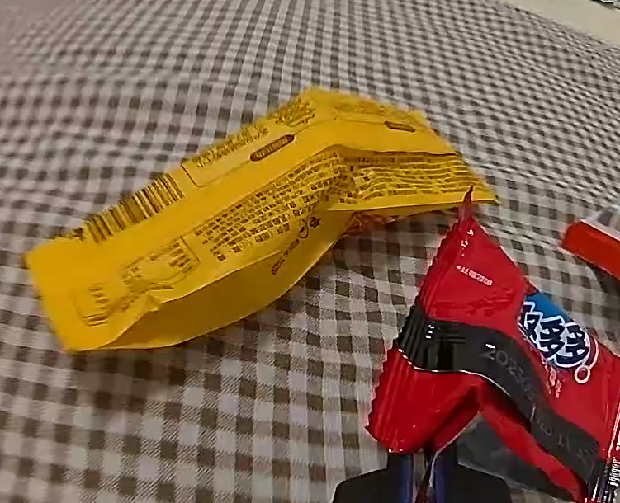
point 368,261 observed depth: 22.3 cm
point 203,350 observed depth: 18.1 cm
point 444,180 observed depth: 23.0 cm
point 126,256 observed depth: 16.7 cm
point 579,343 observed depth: 12.3 cm
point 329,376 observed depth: 18.3 cm
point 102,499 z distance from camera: 14.0 cm
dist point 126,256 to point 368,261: 10.5 cm
